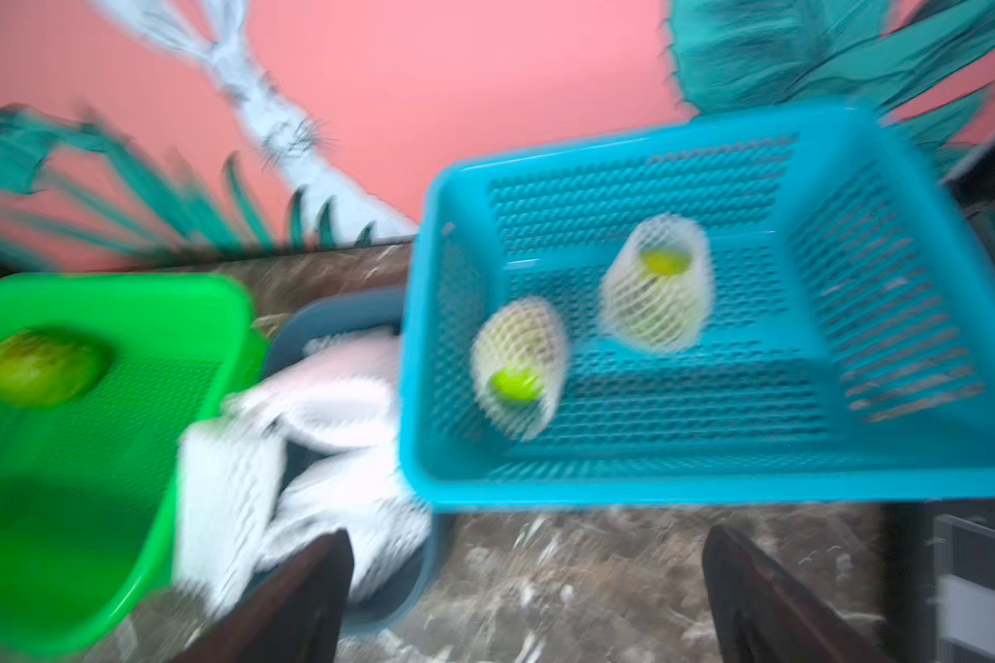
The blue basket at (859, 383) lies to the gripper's right.
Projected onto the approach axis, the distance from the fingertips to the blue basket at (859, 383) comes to 7 in.
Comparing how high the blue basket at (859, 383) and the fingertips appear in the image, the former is higher.
